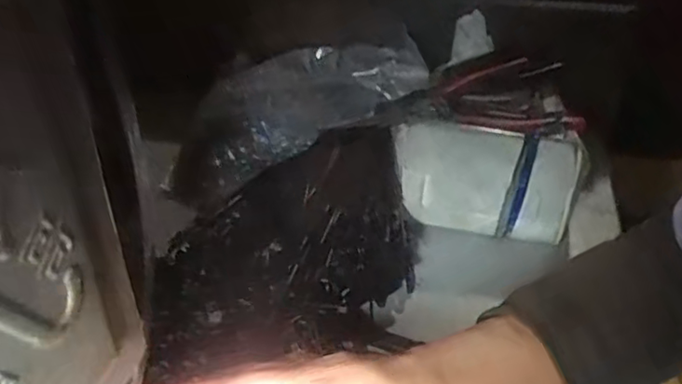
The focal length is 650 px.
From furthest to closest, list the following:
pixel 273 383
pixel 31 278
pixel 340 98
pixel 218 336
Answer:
pixel 340 98 → pixel 218 336 → pixel 273 383 → pixel 31 278

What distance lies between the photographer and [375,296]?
0.402 meters

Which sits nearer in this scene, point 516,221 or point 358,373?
point 358,373

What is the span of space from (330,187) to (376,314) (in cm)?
10.0

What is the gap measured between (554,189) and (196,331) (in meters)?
0.250

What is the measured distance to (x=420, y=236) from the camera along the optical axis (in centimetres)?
45.4

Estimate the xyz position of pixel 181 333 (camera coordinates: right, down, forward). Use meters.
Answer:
(-0.093, 0.082, 0.377)

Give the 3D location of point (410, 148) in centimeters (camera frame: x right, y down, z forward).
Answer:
(4.8, -3.0, 44.5)

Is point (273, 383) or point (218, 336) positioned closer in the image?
point (273, 383)

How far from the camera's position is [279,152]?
49.3 cm

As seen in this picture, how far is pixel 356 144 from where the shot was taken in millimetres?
474

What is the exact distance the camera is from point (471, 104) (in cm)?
49.9

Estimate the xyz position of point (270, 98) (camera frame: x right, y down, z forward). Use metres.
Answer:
(-0.054, -0.072, 0.494)

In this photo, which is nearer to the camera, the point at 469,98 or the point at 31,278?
the point at 31,278

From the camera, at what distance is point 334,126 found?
1.587 feet

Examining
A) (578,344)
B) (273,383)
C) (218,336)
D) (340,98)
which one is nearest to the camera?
(273,383)

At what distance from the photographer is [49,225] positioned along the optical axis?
0.409 ft

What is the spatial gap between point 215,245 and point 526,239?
0.700 feet

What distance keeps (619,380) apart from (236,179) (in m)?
0.303

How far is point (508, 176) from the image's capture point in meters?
0.439

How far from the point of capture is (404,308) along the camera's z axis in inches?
15.90

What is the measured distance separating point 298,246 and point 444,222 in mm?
114

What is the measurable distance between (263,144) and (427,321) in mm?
185
